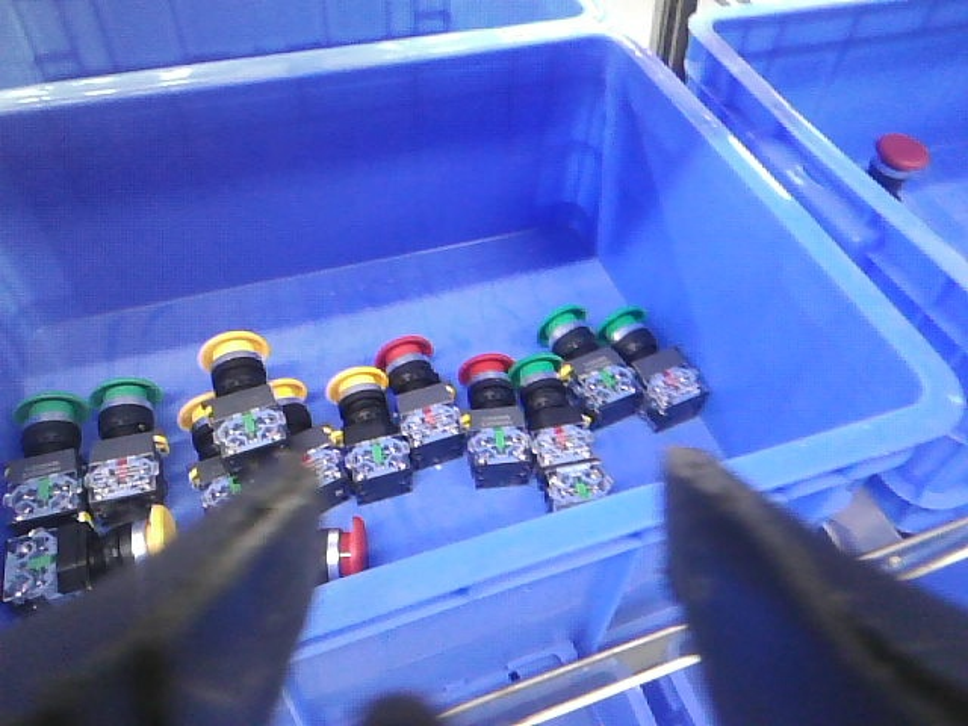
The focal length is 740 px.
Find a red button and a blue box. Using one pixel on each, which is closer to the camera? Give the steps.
Red button: pixel (902, 152), depth ≈ 55.8 cm
Blue box: pixel (203, 26), depth ≈ 69.1 cm
Compare the depths: 55.8 < 69.1
Answer: red button
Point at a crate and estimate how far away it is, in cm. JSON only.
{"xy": [338, 200], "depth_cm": 50.1}
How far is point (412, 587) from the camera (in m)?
0.237
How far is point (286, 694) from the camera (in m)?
0.265
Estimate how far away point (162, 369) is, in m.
0.481
